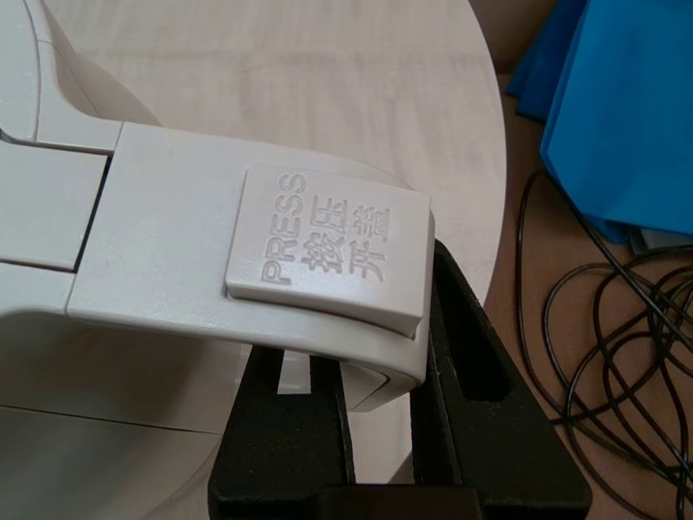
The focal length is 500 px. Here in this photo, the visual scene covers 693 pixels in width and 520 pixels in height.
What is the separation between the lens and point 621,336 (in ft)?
1.811

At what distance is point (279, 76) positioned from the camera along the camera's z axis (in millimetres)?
283

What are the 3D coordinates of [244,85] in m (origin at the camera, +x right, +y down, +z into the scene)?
(-0.058, -0.098, 0.280)

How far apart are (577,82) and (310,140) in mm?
348

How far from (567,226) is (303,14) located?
42.5 cm

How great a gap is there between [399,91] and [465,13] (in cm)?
7.3

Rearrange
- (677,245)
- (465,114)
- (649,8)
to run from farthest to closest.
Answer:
(677,245), (649,8), (465,114)

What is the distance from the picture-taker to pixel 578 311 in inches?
22.04

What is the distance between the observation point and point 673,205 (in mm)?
548

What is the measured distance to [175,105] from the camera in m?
0.273

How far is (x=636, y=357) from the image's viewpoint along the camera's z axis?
546 millimetres

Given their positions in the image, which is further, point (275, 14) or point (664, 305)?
point (664, 305)

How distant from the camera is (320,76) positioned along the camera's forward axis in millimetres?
285

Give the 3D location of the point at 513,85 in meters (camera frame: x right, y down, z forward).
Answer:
(0.213, -0.223, 0.648)

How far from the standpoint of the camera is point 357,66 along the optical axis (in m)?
0.289

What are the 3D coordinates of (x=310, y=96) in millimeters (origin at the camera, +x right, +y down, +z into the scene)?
(-21, -91, 279)

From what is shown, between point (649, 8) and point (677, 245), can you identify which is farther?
point (677, 245)

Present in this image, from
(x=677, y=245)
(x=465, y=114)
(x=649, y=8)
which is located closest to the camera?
(x=465, y=114)

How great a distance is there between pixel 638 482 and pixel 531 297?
0.210 meters

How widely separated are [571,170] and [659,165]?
9.9cm

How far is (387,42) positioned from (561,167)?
293 millimetres

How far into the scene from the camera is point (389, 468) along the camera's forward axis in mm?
221
